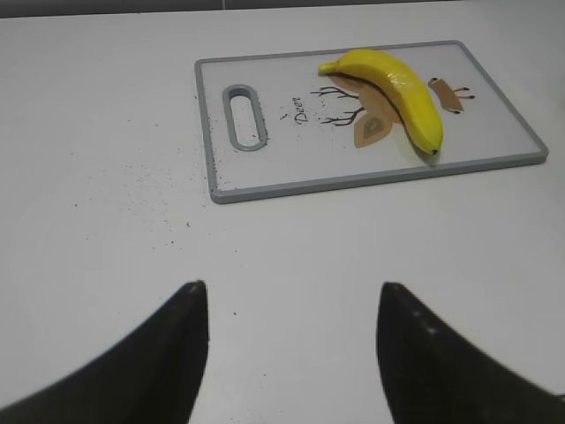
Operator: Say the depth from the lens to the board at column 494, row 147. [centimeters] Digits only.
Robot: 46.0
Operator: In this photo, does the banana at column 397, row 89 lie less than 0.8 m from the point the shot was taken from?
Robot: yes
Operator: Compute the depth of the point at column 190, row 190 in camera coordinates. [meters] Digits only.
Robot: 0.420
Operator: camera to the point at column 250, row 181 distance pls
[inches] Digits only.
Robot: 16.6
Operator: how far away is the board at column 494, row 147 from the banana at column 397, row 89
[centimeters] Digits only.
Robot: 11.8
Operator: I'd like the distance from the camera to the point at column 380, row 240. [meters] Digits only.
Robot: 0.389
